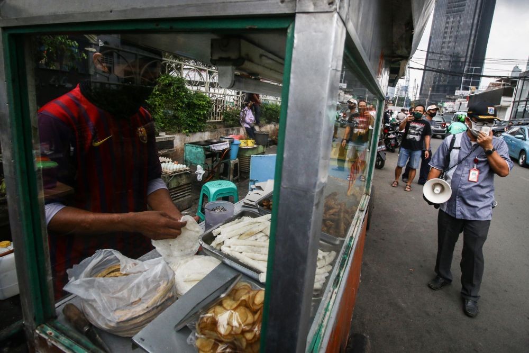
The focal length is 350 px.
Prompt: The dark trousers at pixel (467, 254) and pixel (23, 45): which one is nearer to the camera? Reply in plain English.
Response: The nearer one is pixel (23, 45).

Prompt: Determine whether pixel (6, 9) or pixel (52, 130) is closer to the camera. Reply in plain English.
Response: Pixel (6, 9), by the look of it.

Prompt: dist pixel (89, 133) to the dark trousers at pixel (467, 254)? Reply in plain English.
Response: Approximately 3.47 meters.

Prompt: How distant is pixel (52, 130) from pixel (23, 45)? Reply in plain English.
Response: About 0.53 meters, straight-line.

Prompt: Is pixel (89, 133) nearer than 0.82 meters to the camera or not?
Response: no

